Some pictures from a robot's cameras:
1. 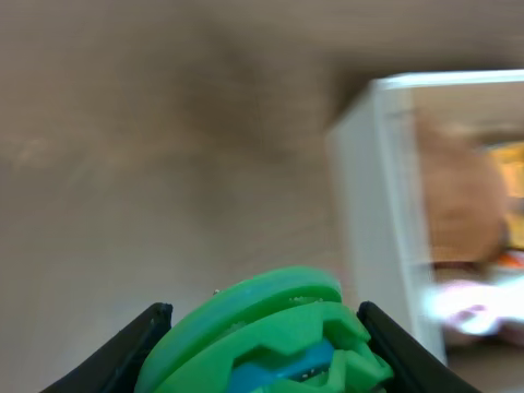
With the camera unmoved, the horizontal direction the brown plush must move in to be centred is left.
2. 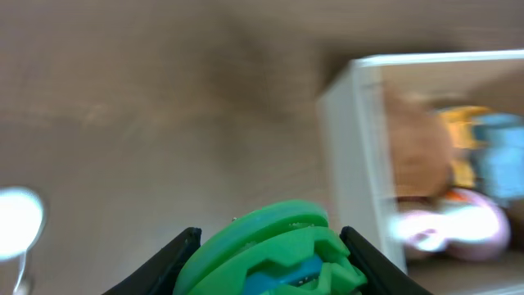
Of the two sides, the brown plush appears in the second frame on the right.
